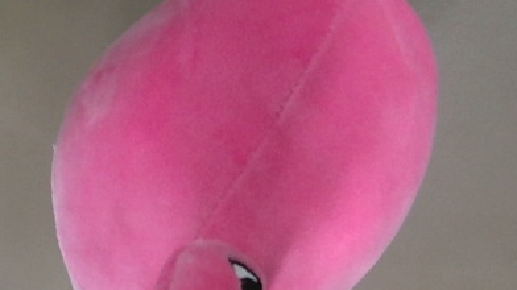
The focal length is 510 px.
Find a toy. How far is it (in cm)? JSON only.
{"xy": [245, 144], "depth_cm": 14.3}
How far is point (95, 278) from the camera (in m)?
0.158
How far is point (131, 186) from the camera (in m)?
0.149
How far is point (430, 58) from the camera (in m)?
0.186
